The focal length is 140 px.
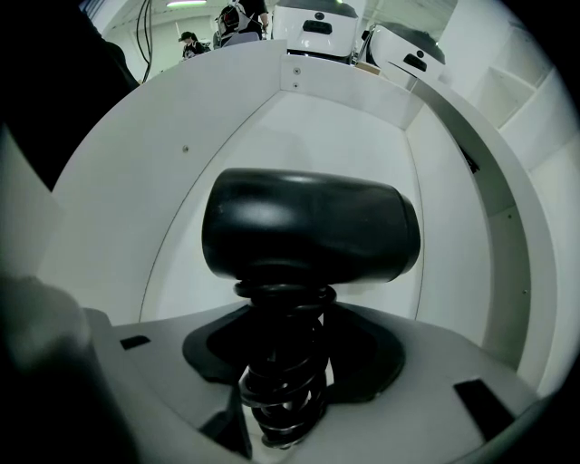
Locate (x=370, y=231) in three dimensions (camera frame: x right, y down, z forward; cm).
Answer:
(3.9, 0.0, 6.2)

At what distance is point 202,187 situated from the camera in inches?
5.39

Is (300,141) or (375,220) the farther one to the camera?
(300,141)

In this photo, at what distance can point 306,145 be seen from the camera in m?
0.162

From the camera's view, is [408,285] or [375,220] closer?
[375,220]

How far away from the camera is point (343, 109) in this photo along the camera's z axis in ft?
0.662

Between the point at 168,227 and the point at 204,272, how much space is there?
0.067 meters

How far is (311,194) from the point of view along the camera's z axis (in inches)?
2.51

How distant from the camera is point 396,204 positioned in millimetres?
64

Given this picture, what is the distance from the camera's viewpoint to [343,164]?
15.7 centimetres

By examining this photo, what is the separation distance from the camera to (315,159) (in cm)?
15.6

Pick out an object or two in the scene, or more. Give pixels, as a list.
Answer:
- coiled black cord (285, 362)

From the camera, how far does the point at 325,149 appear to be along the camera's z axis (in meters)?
0.163

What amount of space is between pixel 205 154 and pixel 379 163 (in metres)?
0.231

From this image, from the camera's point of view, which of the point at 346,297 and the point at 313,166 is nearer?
the point at 346,297

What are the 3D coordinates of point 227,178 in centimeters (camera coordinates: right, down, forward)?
(-3.5, -2.9, 6.9)

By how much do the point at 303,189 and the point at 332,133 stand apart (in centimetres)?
17.6

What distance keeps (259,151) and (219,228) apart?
0.135 meters
